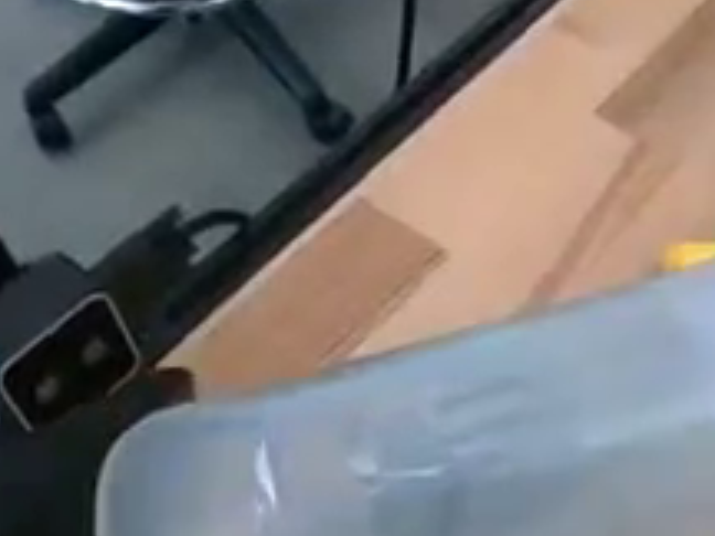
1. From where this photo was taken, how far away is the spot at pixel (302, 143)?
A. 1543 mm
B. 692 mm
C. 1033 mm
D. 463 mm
A
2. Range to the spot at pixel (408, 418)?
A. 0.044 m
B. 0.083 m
B
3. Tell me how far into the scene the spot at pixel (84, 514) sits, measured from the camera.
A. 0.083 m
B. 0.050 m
A
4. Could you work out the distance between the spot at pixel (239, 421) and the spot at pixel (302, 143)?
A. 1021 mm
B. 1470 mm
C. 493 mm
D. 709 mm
B
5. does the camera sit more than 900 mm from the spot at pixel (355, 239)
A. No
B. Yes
A
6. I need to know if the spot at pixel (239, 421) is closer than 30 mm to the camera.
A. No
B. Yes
A
